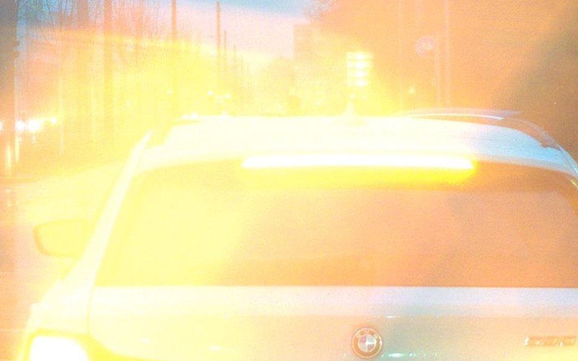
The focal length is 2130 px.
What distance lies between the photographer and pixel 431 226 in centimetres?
491

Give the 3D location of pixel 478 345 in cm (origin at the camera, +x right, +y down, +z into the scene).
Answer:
(43, 38, 487)

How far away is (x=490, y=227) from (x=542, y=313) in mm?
229

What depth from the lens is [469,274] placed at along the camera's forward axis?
4885mm

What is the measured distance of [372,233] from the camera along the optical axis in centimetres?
491

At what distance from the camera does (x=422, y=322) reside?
488 cm

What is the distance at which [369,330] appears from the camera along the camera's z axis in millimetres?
4893

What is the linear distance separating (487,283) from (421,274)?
153 millimetres

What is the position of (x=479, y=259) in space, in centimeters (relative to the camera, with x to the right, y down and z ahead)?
(44, 18, 489)

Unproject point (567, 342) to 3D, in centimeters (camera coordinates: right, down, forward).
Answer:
(64, 37, 489)

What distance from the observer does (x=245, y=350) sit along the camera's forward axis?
4885 millimetres

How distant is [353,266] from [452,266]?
228mm

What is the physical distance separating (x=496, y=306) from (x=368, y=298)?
0.30 metres

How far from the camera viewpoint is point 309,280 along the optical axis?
488 cm

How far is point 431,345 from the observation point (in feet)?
16.0

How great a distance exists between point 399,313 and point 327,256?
209 millimetres

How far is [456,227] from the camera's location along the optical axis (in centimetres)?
489

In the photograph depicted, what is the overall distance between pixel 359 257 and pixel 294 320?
0.21m
